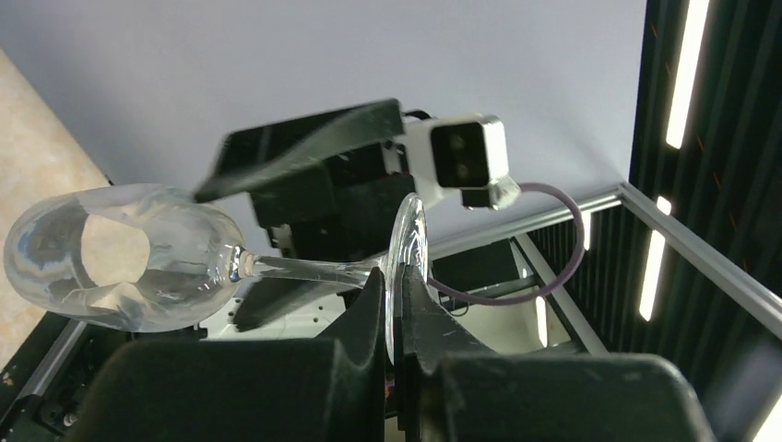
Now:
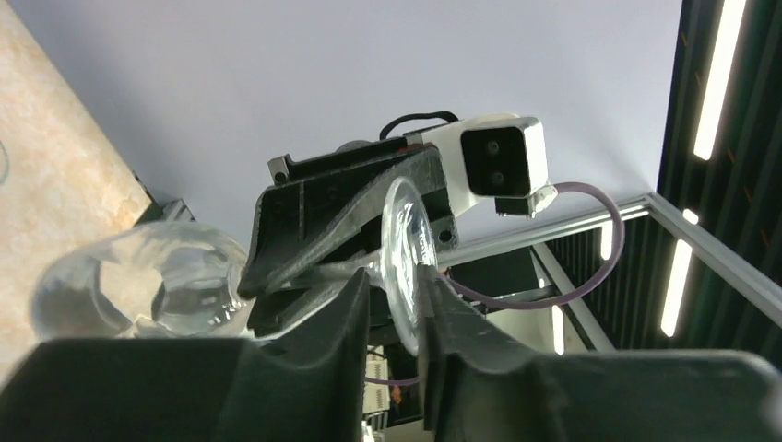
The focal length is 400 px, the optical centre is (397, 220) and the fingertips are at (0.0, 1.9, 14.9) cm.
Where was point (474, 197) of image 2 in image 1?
[441, 189]
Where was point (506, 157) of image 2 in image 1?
[469, 150]
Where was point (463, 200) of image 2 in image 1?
[431, 192]
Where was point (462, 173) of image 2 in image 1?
[430, 167]
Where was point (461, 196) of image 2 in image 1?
[430, 189]
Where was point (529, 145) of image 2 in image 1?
[489, 140]
